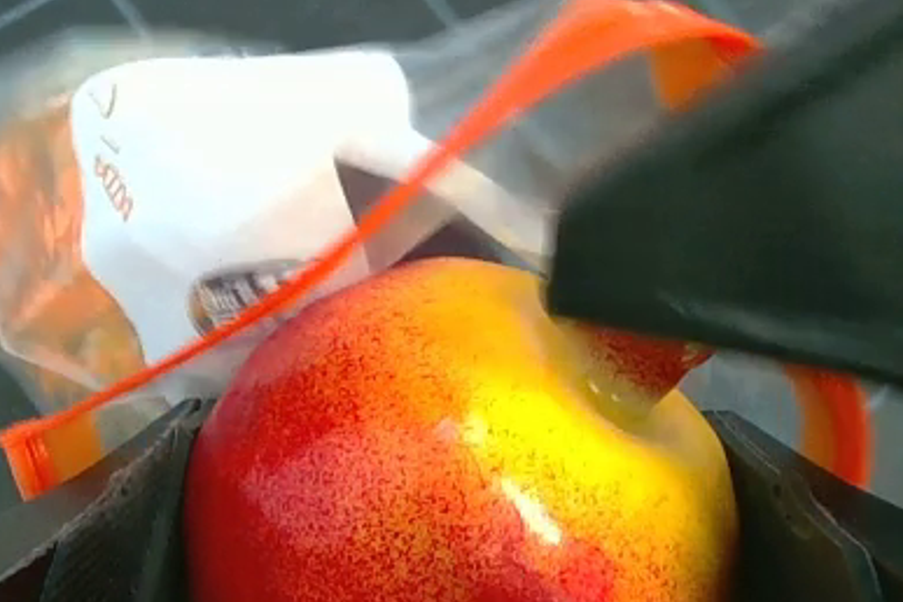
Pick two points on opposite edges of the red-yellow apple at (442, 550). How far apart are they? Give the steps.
Real size ≈ 6.7 cm
Edge pixels: (194, 600), (732, 492)
Size in the image = √((732 - 194)² + (600 - 492)²) = 549 px
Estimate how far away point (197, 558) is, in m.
0.110
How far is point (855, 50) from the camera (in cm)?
7.6
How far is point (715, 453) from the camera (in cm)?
12.0
